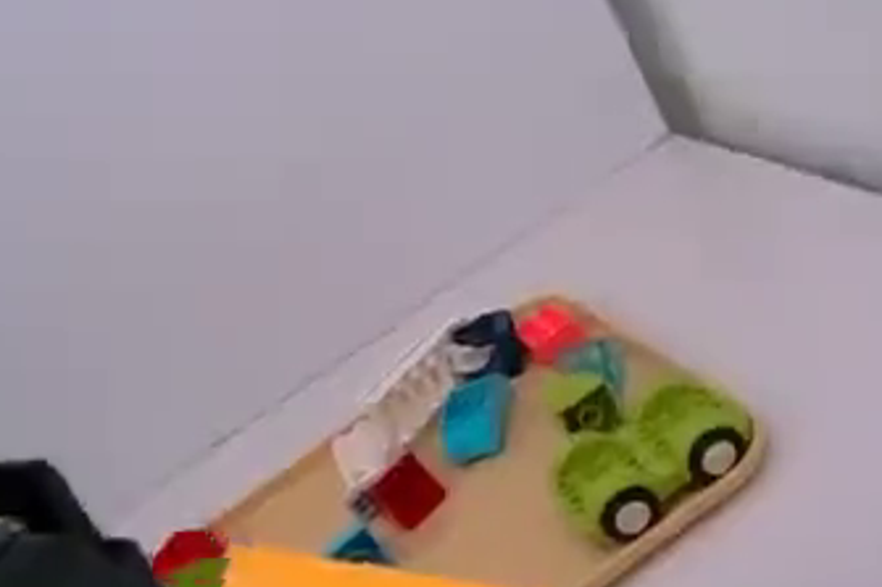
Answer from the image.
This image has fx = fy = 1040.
**What is the distance between the blue block located at column 480, row 406 and the green toy car located at column 620, row 477, measured point to point? Round it.**
~6 inches

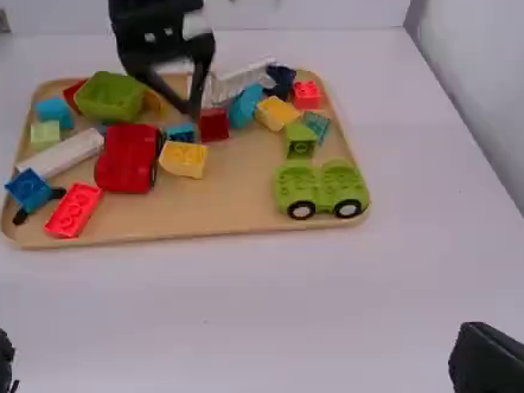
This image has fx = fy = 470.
**What is the distance between the blue block located at column 29, row 187 and the red block located at column 72, row 211, measured point to point? Round it.**
~2 inches

